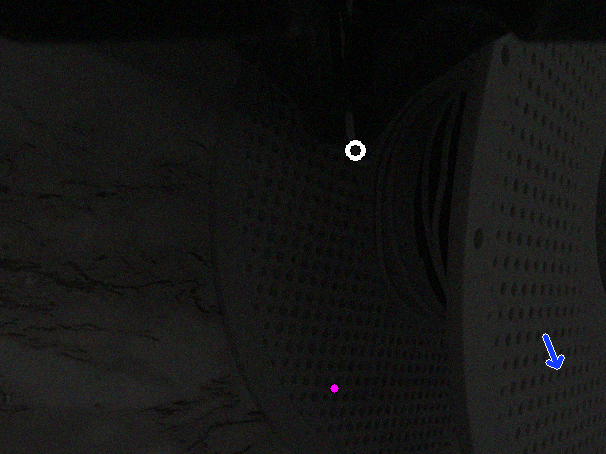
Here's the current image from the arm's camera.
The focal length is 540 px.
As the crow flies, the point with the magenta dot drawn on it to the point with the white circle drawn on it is 7.0 cm.
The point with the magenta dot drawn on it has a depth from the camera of 15.9 cm.
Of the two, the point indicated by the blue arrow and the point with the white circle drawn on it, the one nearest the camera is the point indicated by the blue arrow.
